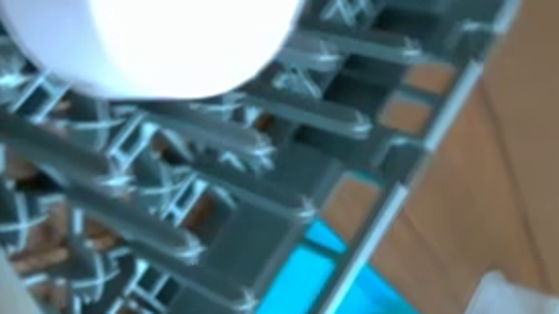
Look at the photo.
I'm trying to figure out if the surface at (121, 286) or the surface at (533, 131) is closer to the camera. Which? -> The surface at (121, 286) is closer to the camera.
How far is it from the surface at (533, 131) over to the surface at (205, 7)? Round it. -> About 56 cm apart.
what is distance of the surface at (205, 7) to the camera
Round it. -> Estimated at 23 cm.
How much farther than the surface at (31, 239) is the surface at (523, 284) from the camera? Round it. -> Around 69 cm deeper.
